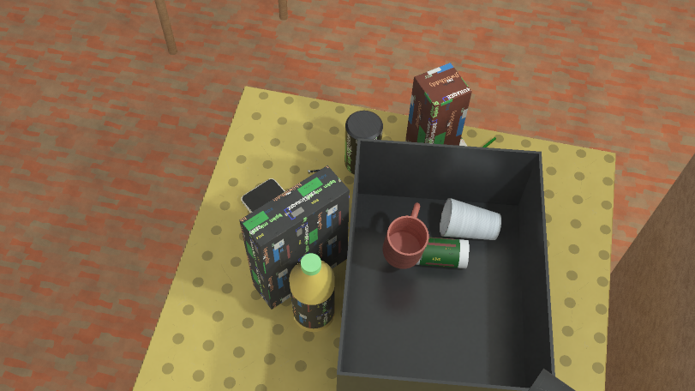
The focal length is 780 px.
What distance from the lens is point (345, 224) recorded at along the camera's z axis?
4.071 ft

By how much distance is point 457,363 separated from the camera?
4.121ft

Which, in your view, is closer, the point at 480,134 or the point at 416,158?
the point at 416,158

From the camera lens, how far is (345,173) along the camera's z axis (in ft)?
4.741

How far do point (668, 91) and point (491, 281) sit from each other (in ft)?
4.570

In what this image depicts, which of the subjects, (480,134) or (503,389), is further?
(480,134)

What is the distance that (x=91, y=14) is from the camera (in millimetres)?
2551

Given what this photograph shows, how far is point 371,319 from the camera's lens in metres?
1.293

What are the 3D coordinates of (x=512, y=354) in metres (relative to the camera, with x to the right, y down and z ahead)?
(0.267, 0.257, 1.266)

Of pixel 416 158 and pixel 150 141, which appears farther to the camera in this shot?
pixel 150 141

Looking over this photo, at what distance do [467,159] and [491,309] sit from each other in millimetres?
254

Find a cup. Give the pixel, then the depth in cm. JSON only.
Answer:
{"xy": [469, 221], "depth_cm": 132.4}

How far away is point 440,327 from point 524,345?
13.7cm

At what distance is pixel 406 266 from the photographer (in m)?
1.281

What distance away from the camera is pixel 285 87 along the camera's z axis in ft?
7.879

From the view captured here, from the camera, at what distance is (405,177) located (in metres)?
1.359

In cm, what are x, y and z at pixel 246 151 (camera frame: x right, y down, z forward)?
(-19.2, -8.4, 146.8)

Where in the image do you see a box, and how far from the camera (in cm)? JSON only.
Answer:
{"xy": [438, 107], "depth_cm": 129.2}

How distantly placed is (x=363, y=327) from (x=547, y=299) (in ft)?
1.017

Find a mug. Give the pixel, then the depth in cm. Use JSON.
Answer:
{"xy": [405, 240], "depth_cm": 130.9}
